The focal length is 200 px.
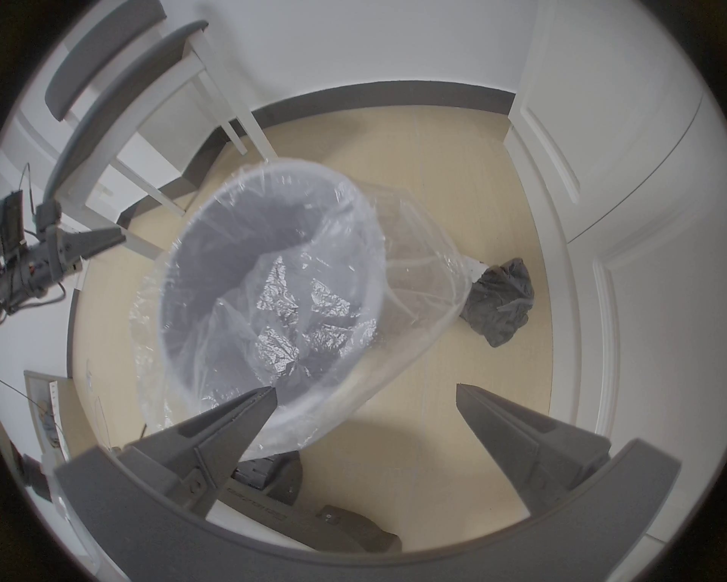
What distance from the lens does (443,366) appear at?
1.019 feet

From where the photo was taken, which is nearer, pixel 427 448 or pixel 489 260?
pixel 427 448

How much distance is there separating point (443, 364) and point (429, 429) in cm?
11.7

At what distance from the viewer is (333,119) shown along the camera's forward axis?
54.0 centimetres

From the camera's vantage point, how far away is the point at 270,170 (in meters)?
0.156

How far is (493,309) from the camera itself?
0.625 ft

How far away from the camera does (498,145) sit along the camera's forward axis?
0.416 metres

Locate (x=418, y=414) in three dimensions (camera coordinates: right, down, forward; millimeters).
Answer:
(95, 210, 296)

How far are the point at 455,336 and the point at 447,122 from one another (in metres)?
0.628

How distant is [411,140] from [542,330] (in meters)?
0.566

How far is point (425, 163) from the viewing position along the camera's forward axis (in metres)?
0.426

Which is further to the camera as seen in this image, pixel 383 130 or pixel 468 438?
pixel 383 130

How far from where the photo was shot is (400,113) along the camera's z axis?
50.2cm

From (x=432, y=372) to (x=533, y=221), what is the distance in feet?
1.337

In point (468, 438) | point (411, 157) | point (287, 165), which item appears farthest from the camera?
point (411, 157)

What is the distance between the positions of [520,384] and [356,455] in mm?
326

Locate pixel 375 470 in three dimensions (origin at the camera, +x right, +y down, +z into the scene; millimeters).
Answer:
(21, 323, 277)

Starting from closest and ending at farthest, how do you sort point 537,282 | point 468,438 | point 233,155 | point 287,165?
point 287,165, point 468,438, point 537,282, point 233,155

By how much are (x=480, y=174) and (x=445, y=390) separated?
1.622 ft

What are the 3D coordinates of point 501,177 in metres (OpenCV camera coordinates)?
(0.348, -0.287, 0.387)

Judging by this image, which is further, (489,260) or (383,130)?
(383,130)

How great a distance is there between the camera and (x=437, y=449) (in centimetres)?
27.3

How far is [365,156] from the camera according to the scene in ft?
1.510
